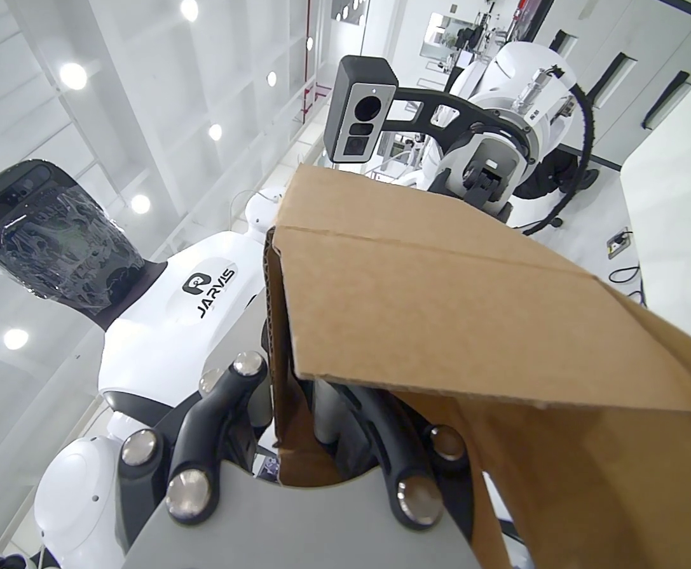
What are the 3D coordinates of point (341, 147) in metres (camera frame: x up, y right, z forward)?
(0.099, -0.005, 0.223)

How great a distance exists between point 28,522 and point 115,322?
5198 millimetres

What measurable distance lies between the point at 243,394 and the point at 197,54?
194.75 inches

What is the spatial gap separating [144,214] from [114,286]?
4.252 meters

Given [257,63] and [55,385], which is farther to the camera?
[257,63]

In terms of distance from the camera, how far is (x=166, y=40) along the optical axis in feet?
10.554

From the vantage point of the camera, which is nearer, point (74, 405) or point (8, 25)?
point (8, 25)

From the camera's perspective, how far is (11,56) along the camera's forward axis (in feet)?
7.265

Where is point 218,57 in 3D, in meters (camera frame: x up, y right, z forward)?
(3.075, -1.723, 3.898)

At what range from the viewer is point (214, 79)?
12.975ft

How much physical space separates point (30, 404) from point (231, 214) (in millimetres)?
3701

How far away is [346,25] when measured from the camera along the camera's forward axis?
5586 millimetres

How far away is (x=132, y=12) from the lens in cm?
277.3

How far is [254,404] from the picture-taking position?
0.266ft

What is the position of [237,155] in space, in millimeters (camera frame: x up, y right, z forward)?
(2113, -1811, 4852)

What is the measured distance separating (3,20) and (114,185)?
174.8cm

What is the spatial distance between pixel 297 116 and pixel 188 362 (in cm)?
678.4

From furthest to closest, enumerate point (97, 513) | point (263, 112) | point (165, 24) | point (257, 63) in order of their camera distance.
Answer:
point (263, 112), point (257, 63), point (165, 24), point (97, 513)

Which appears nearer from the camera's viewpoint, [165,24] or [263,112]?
[165,24]

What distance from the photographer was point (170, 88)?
3.454 meters

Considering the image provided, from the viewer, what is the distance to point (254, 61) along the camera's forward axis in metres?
4.484

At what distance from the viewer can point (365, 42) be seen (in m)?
5.544

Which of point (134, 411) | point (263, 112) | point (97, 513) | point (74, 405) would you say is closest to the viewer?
point (97, 513)
